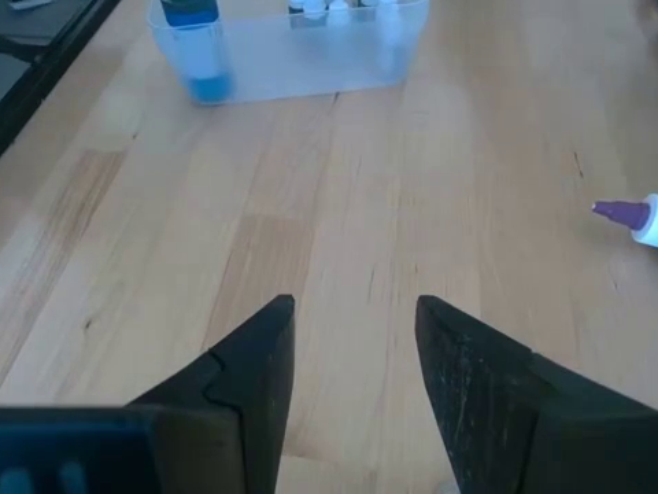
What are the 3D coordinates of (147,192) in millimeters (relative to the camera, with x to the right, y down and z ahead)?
(-118, -35, 285)

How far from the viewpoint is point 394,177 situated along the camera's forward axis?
0.286m

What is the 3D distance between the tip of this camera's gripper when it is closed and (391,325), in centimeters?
12.5

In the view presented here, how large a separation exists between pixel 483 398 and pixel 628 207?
223 millimetres

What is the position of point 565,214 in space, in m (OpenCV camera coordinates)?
(0.141, -0.019, 0.267)

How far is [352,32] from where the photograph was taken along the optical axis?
0.953ft

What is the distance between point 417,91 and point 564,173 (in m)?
0.119

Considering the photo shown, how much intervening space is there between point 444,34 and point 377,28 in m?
0.110

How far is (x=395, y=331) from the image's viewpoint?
229 millimetres

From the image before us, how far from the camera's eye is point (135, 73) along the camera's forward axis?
14.06 inches

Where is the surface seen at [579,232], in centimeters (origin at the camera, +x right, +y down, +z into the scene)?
(14.5, -0.8, 26.0)

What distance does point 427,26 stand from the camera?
0.380 m

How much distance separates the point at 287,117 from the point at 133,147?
0.111m

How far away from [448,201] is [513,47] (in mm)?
175

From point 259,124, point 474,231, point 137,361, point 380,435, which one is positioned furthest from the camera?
point 259,124

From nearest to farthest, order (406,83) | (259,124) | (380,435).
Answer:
(380,435) → (259,124) → (406,83)

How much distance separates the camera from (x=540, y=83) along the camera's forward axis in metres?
0.335

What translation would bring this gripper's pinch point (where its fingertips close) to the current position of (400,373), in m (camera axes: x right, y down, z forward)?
(0.027, 0.044, 0.107)

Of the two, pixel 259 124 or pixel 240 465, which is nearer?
pixel 240 465

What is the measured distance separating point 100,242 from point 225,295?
0.293 feet

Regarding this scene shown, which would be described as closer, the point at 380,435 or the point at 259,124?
the point at 380,435

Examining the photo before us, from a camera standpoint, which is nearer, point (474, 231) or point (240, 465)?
point (240, 465)

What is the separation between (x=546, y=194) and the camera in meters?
0.276

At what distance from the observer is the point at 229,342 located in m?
0.079

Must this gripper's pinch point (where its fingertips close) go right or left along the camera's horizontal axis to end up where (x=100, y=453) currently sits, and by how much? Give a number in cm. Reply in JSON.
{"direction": "left", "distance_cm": 2.6}

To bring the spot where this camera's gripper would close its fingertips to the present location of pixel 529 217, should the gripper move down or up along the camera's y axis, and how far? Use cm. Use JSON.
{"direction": "up", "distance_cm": 3.6}

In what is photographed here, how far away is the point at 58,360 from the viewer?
0.733ft
